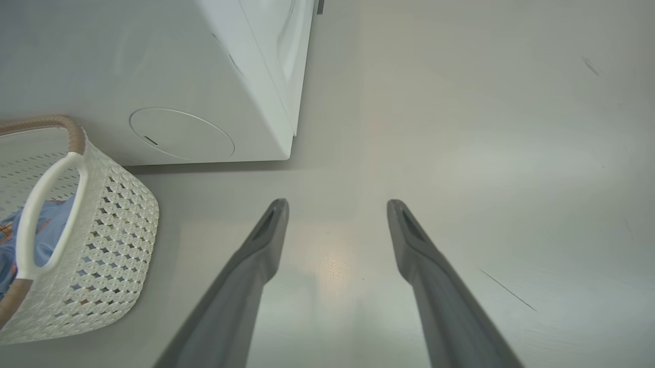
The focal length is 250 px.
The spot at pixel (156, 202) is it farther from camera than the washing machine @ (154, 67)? yes
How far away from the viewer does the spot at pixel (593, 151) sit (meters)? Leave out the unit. 0.295
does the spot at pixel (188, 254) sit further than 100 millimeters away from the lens yes
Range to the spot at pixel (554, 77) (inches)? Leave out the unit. 13.6
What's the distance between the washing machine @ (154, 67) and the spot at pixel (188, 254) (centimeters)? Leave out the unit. 20.5
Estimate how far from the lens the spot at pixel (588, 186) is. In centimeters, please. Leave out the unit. 27.9
